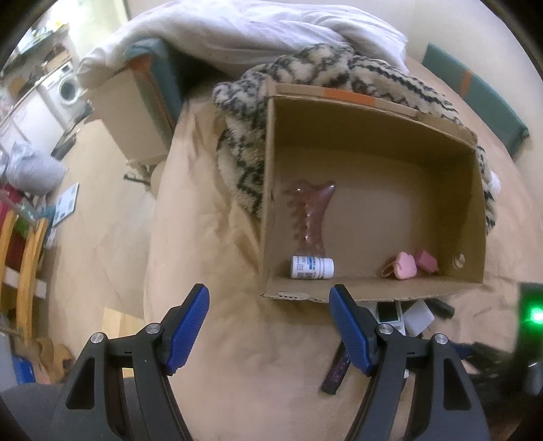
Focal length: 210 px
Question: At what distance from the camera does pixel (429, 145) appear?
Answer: It's roughly 0.196 m from the lens.

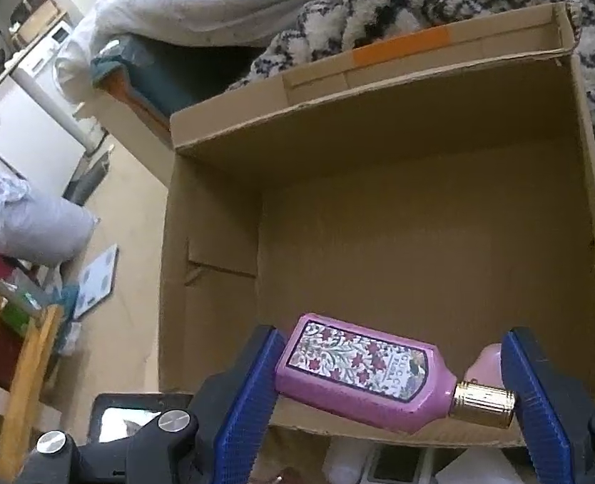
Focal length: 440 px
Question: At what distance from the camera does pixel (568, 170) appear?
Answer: It's roughly 0.247 m from the lens.

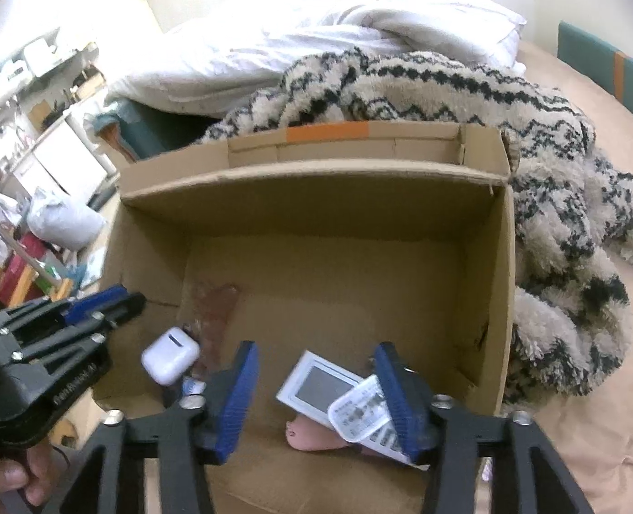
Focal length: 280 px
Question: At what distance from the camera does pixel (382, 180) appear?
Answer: It's roughly 0.133 m from the lens.

